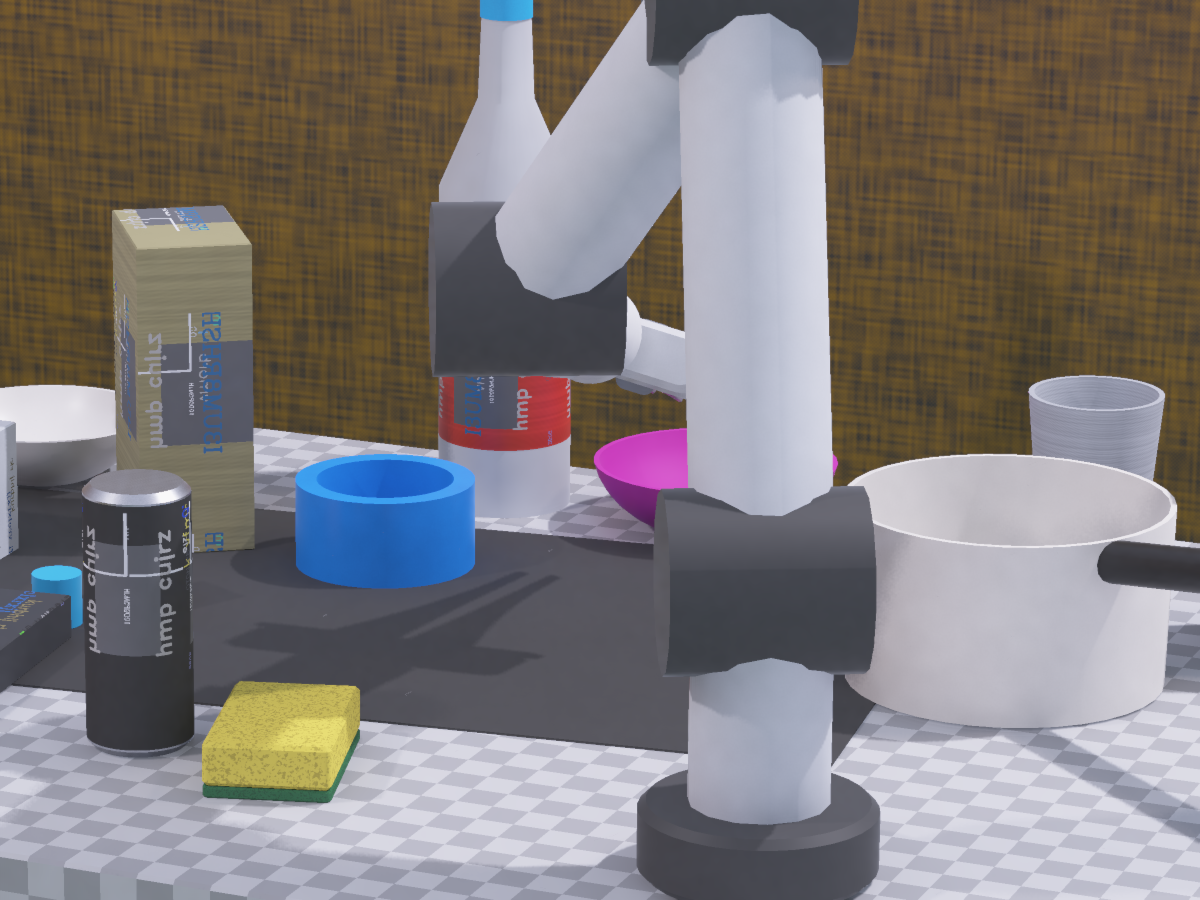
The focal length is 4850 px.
### i need the depth for the can at (138, 612)
a) 7.7 ft
b) 11.3 ft
a

### Guess how far the box at (187, 361) is from the lens.
a) 16.2 ft
b) 55.1 ft
c) 8.7 ft
d) 29.8 ft
c

### Looking at this photo, would you say the pot at (1020, 601) is nearer to the camera than the bowl at (60, 432)?
a) Yes
b) No
a

### What's the camera's distance to pixel (393, 540)?
a) 8.6 ft
b) 4.8 ft
a

### How long would a straight line from the bowl at (60, 432) to the box at (187, 361) be?
a) 0.4 ft
b) 0.1 ft
c) 0.8 ft
d) 0.2 ft
c

### If you measured straight from the pot at (1020, 601) to pixel (393, 540) with a ruler, what would you get?
a) 1.3 ft
b) 0.7 ft
a

### Which of these two is further from the camera: pixel (646, 635), pixel (359, 883)?
a) pixel (359, 883)
b) pixel (646, 635)
b

